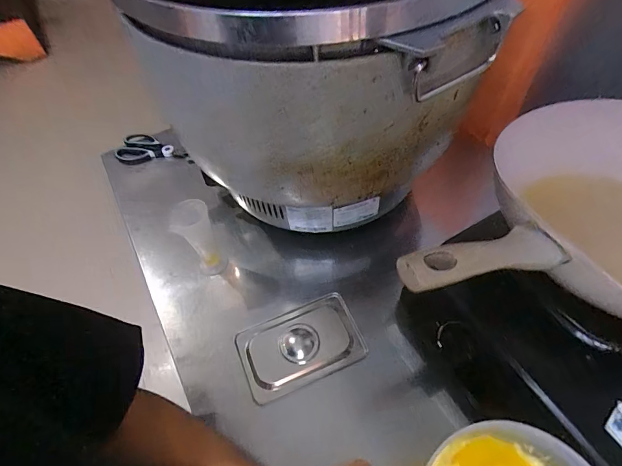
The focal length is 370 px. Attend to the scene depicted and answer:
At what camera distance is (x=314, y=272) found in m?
0.694

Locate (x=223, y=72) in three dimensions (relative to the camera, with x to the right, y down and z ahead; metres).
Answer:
(-0.081, -0.149, 0.349)

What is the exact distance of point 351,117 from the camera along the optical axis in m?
0.369

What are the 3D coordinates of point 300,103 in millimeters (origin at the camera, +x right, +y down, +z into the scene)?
(-10, -122, 355)

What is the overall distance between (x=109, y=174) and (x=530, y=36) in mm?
819

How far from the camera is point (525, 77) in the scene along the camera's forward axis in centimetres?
67.0

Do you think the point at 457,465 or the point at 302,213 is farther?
the point at 302,213

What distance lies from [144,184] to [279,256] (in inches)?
13.07

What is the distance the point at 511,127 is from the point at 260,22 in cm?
37.2

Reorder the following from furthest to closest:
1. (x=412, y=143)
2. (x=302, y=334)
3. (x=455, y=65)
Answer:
(x=302, y=334), (x=412, y=143), (x=455, y=65)

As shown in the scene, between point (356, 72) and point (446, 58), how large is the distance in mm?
95

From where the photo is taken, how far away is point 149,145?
0.778 m

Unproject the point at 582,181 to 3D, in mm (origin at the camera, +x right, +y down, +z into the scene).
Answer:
(359, -68, 495)

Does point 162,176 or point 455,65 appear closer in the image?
point 455,65

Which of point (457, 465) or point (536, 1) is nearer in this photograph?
point (457, 465)

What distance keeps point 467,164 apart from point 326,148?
0.495 m

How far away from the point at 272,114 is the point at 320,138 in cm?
5.4

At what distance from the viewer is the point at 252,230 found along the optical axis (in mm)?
661

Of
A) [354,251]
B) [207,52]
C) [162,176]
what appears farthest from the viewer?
[162,176]

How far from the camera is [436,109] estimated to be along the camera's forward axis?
1.311ft

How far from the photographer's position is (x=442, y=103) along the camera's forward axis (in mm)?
397

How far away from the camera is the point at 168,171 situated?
771mm

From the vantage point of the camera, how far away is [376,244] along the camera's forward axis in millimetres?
676
